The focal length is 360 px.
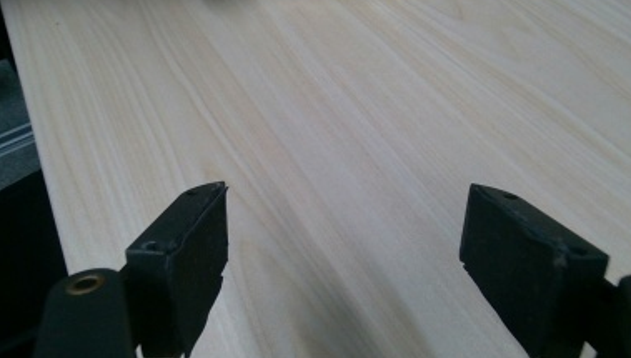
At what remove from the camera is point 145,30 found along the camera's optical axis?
22.4cm

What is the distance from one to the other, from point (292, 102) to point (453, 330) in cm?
12.6

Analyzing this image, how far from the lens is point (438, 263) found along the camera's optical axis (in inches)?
5.54

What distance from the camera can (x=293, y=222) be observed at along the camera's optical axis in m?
0.154

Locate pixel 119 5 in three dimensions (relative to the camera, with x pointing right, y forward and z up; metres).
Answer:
(-0.132, 0.239, 0.117)

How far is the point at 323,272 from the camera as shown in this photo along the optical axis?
142 mm

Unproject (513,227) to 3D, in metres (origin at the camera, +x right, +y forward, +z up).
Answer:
(0.042, 0.077, -0.010)

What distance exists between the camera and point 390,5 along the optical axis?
0.221m

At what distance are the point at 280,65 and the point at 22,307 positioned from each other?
0.231 metres

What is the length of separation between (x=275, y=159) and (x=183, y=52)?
0.098m

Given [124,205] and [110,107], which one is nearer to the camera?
[124,205]

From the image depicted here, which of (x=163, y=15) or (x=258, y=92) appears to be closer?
(x=258, y=92)

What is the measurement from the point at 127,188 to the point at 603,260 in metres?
0.173

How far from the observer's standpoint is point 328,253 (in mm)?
146

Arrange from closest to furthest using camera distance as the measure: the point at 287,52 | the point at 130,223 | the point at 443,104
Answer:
the point at 130,223 → the point at 443,104 → the point at 287,52

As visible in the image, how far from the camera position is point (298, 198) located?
15.9 cm

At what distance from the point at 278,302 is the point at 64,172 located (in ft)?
0.410

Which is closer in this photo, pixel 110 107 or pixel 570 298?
pixel 570 298

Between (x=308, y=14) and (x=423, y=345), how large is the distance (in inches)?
7.51

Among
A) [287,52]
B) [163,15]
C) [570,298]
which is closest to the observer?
[570,298]

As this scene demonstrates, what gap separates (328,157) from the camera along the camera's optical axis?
0.169m

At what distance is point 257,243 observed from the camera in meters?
0.149

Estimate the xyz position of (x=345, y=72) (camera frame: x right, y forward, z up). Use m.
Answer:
(0.016, 0.195, 0.058)
